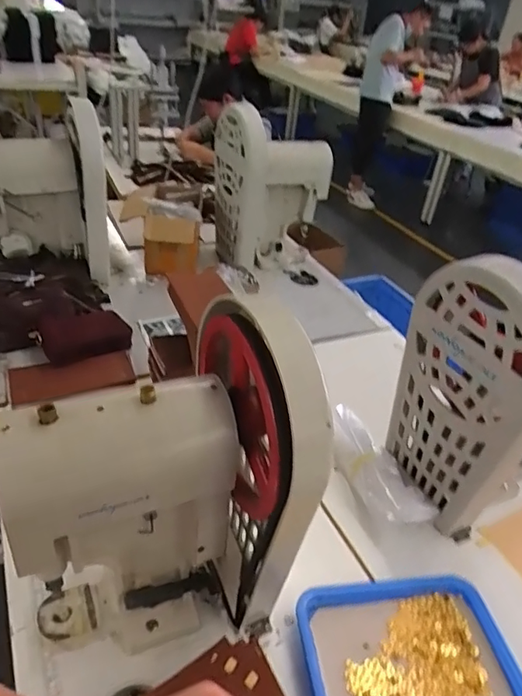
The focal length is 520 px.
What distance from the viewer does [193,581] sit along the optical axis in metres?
0.737

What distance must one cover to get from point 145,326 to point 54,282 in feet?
0.785

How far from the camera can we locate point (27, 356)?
44.91 inches

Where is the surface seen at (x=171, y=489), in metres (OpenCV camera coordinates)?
(-0.098, 0.155, 0.569)

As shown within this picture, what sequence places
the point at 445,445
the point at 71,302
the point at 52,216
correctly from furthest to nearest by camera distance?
the point at 52,216
the point at 71,302
the point at 445,445

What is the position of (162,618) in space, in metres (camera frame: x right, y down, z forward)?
(-0.136, 0.374, 0.718)

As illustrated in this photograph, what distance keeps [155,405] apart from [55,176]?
3.023ft

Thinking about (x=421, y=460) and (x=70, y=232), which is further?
(x=70, y=232)

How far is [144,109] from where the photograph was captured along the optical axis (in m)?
2.296

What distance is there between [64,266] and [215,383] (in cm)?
92.0

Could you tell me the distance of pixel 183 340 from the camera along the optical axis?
108.2 centimetres

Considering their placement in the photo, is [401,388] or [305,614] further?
[401,388]

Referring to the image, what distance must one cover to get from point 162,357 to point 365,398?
653 mm

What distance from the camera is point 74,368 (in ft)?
3.685

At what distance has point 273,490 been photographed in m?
0.566

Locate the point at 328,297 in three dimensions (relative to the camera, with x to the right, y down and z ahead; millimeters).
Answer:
(198, -150, 1528)

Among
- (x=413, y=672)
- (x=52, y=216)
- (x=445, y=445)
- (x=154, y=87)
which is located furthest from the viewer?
(x=154, y=87)

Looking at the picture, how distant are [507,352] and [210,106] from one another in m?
1.863

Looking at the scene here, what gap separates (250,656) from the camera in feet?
2.058

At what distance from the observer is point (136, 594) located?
2.241 feet

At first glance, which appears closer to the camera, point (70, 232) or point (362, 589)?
point (362, 589)

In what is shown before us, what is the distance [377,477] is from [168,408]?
0.487m

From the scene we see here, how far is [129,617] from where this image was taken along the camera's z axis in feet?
2.345
